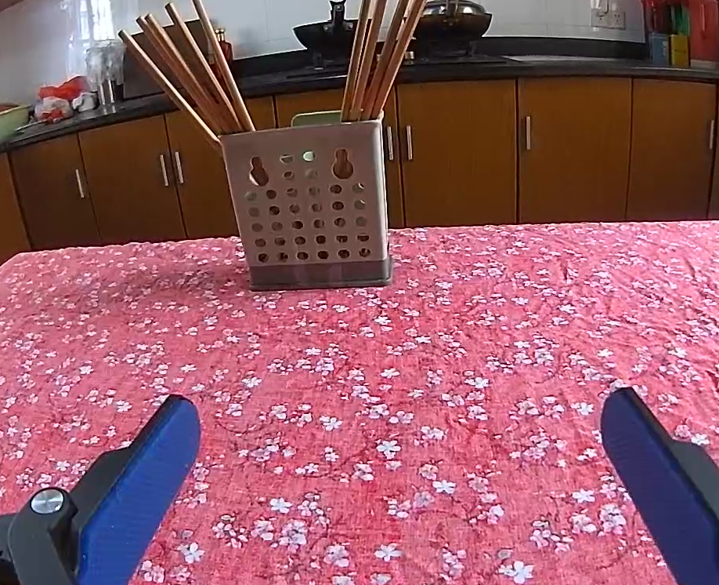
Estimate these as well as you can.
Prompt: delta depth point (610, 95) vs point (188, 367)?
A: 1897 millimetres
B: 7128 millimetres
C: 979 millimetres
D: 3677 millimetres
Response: C

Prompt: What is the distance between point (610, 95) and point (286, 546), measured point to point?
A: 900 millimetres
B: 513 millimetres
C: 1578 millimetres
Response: C

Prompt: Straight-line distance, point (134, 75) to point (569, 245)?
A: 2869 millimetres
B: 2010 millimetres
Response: B

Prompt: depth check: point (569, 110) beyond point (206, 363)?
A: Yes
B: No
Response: A

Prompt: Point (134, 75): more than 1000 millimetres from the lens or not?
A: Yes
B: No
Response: A

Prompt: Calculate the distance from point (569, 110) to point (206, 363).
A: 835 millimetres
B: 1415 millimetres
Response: B

